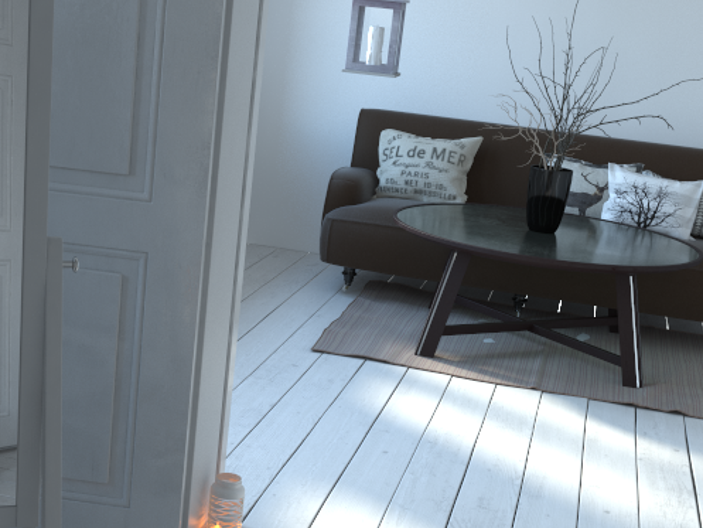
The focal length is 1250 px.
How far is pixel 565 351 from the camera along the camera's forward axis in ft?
18.0

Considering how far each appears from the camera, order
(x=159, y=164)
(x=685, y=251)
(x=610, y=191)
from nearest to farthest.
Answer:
(x=159, y=164), (x=685, y=251), (x=610, y=191)

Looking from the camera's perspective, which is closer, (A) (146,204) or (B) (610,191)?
(A) (146,204)

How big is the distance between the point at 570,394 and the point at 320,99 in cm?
264

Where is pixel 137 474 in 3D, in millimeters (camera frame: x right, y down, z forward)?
(-507, 500, 2929)

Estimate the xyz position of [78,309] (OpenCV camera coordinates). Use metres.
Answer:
(-0.63, 0.10, 2.85)

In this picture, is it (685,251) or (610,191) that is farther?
(610,191)

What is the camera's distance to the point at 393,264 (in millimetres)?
5907

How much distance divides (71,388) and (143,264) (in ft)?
1.15

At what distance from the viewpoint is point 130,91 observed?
2753 mm

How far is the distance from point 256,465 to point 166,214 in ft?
3.83

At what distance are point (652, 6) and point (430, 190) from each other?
1429 mm

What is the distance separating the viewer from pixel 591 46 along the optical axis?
21.4 feet

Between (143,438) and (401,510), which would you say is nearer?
(143,438)

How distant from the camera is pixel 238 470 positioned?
12.0 ft

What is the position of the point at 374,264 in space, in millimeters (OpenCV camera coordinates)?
(104, 2, 5933)

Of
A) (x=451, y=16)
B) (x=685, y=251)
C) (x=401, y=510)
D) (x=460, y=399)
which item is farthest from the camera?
(x=451, y=16)

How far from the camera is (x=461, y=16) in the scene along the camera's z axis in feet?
21.7

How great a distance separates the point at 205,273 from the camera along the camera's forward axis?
291 cm

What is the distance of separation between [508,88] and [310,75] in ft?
3.46

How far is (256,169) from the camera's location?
6984 millimetres

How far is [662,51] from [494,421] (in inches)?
110

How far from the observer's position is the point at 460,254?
16.9 feet
